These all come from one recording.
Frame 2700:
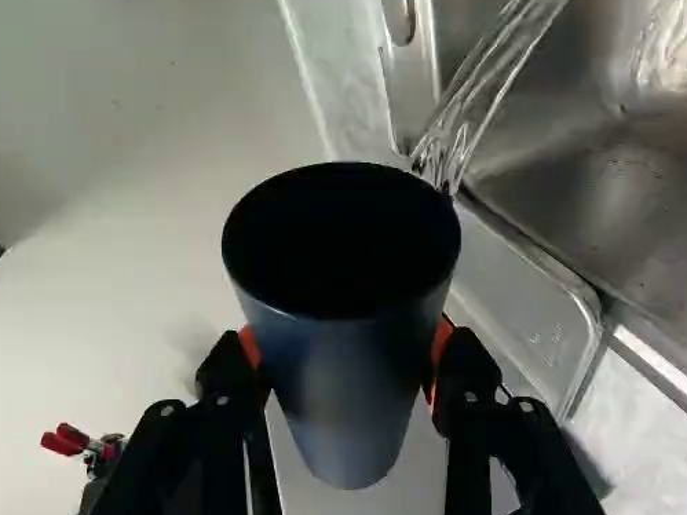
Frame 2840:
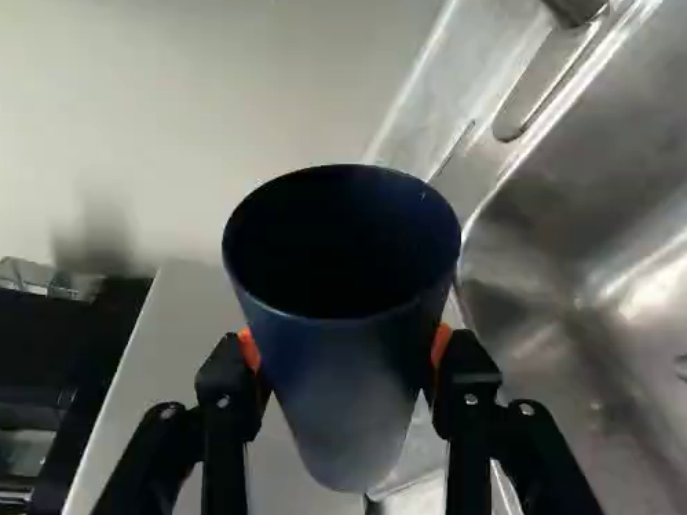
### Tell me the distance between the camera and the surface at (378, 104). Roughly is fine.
The surface at (378, 104) sits about 43 centimetres away.

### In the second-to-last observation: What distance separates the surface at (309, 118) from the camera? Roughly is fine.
Somewhere near 44 centimetres.

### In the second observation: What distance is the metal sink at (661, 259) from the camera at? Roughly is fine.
It's roughly 36 centimetres from the lens.

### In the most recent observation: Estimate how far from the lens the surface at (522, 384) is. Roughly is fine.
34 centimetres or so.

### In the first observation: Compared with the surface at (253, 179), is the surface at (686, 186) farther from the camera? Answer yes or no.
No

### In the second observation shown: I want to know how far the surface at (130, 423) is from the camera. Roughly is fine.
About 34 centimetres.

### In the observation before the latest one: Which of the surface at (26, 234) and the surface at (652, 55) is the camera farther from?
It's the surface at (26, 234).

